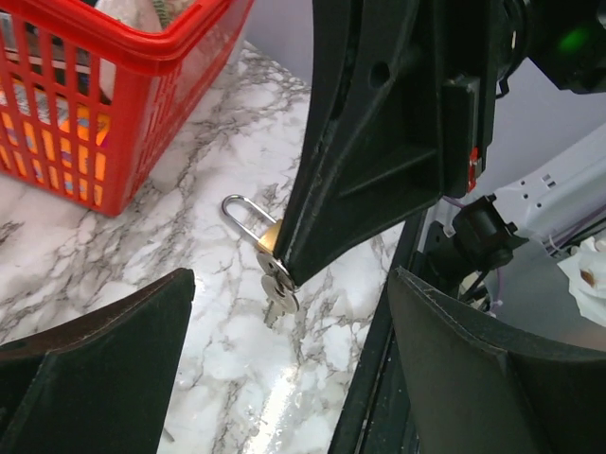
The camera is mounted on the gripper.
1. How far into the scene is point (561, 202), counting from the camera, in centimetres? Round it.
43
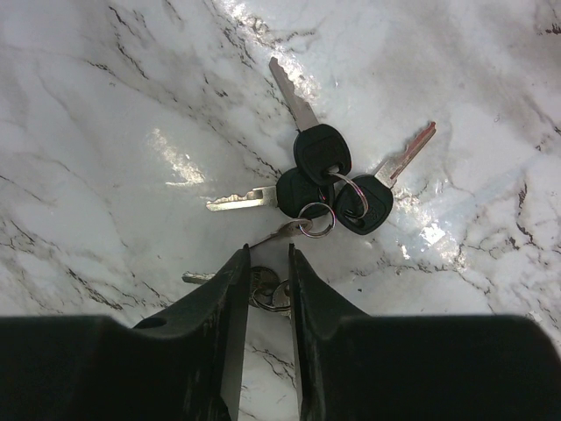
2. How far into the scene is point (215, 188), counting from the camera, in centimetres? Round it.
15
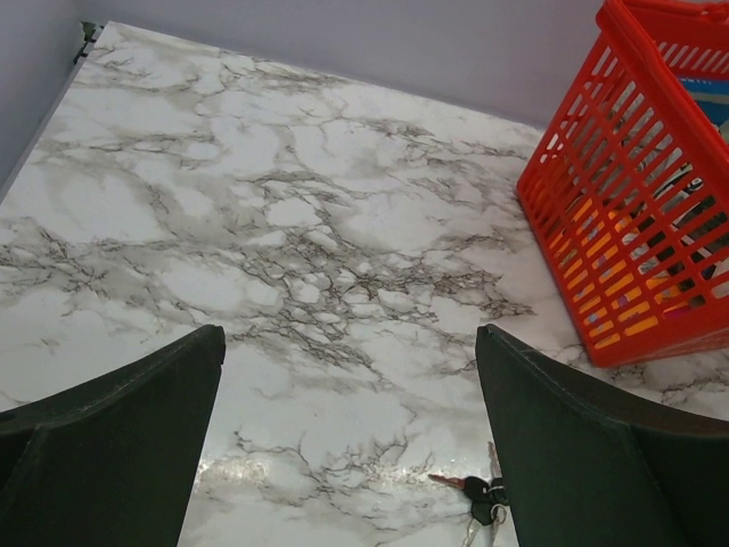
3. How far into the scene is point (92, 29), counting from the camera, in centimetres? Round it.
56
